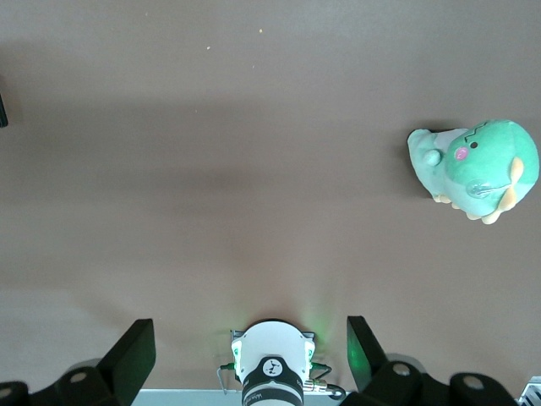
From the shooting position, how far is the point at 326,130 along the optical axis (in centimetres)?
54.4

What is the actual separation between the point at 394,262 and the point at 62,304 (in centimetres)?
72.0

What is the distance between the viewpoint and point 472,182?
40.5 centimetres

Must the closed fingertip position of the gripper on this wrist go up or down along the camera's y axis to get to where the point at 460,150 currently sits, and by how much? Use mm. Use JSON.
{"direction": "up", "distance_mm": 128}

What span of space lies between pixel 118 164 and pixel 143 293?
29.1 centimetres

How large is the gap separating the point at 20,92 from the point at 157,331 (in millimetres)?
543

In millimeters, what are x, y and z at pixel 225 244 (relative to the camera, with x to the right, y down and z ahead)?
(-93, 78, 642)

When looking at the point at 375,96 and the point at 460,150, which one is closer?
the point at 460,150

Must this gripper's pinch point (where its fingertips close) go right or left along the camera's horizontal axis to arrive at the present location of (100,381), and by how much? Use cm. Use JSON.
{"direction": "left", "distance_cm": 4.4}

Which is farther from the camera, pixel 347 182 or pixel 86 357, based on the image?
pixel 86 357

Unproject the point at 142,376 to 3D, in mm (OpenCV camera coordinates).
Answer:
(-54, 71, 134)

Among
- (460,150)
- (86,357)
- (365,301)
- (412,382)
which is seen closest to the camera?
(412,382)

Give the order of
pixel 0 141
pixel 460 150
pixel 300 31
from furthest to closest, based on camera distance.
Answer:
pixel 0 141 → pixel 300 31 → pixel 460 150

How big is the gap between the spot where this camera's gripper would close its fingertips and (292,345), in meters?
0.57

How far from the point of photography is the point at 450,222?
2.015 ft

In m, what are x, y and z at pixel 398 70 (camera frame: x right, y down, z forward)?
(0.194, -0.206, 0.502)

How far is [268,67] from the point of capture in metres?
0.50

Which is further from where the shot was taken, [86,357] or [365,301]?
[86,357]

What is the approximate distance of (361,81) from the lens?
51.0 cm

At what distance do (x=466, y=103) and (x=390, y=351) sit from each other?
56.1cm

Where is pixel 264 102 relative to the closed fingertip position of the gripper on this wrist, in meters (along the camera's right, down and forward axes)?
(-0.003, -0.223, 0.362)

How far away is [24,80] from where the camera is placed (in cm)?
51.7

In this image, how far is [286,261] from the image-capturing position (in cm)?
65.7

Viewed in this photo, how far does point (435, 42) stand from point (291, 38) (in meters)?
0.22

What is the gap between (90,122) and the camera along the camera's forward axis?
0.54 metres

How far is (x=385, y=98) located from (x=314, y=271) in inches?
13.90

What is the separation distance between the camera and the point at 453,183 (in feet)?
1.41
